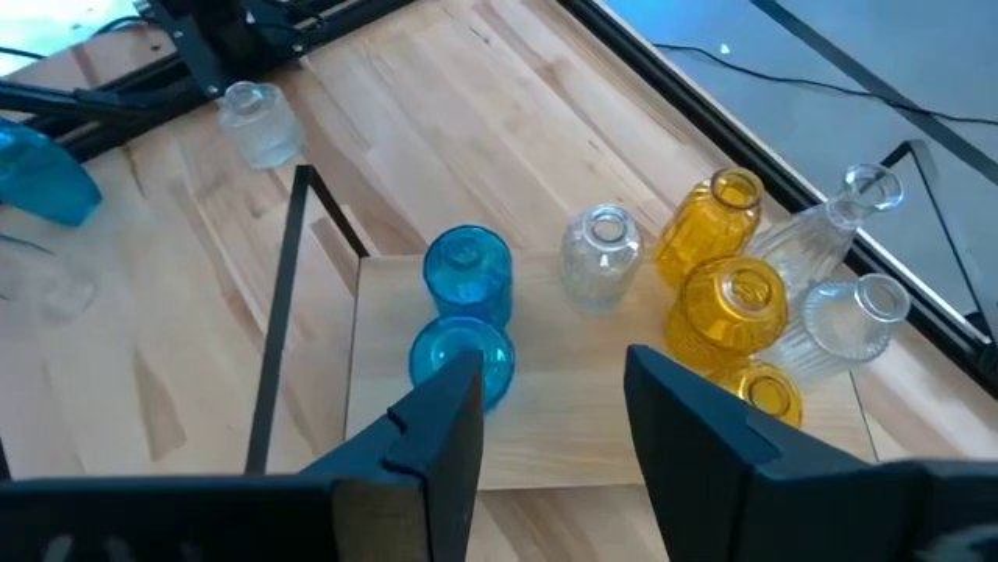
If we only count the gripper's forward direction, how far is the yellow vase located at (708, 231) from the fingertips?
Options: 0.26m | 0.56m | 0.06m | 0.12m
-> 0.26m
Is the gripper currently to the right of the yellow vase located at (708, 231), so that it must move left?
Options: Yes | No
-> No
